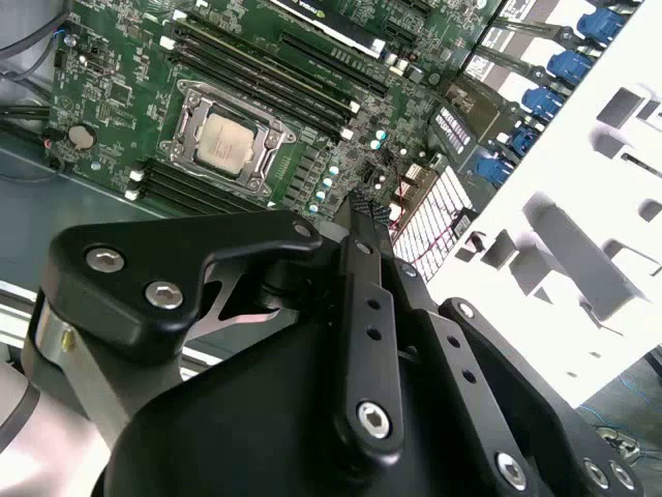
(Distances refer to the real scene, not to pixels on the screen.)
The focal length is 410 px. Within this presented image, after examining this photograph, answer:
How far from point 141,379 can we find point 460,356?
63 millimetres

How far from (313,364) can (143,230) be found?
4.4cm

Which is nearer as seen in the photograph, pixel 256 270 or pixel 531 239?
pixel 256 270

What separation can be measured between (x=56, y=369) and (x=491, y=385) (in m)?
0.10

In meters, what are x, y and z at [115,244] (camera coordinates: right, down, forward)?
(-0.040, 0.000, 0.077)

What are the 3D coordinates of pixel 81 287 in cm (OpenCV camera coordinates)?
(-4.0, 0.7, 6.6)

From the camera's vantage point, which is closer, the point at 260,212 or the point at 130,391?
the point at 130,391

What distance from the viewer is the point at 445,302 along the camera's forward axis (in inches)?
4.66

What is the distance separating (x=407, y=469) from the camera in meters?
0.07

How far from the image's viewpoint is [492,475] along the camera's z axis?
0.06m

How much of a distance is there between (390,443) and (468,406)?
0.067 ft

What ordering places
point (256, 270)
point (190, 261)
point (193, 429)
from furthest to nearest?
point (256, 270), point (190, 261), point (193, 429)

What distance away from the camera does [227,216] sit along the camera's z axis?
4.00 inches

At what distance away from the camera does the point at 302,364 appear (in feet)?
0.25

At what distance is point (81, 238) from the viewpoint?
74 millimetres

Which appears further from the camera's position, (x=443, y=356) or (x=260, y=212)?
(x=260, y=212)

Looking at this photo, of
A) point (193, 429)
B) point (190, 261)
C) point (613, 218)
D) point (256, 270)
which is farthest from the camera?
point (613, 218)

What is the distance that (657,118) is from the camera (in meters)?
0.17

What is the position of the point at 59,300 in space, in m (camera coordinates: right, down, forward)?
(-0.046, 0.009, 0.069)

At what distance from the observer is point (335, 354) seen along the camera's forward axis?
75mm

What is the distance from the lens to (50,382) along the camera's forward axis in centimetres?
8.0

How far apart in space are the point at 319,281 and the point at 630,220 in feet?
0.57

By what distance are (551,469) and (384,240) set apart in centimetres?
7.6
